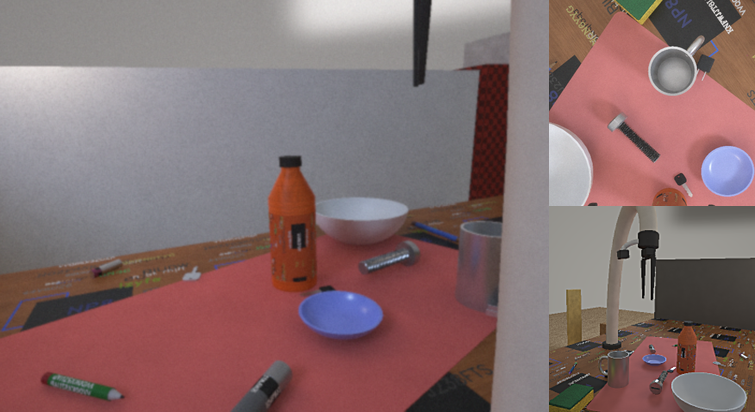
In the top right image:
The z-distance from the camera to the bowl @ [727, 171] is 37.0 cm.
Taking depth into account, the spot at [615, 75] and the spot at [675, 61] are 11.1 cm apart.
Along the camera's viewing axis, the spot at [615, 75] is 38.5 cm out.
